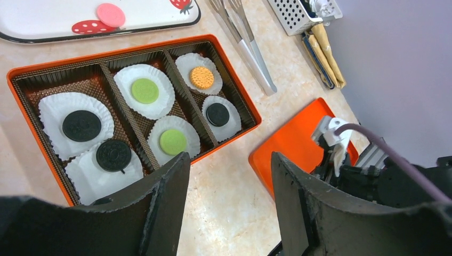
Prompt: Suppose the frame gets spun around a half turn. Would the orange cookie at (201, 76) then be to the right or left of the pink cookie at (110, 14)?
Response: left

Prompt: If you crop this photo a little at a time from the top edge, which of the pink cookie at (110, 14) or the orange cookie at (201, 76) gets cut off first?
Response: the pink cookie

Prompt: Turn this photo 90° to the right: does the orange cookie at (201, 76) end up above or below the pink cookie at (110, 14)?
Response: below

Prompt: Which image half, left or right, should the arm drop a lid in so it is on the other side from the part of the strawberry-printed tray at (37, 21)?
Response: right

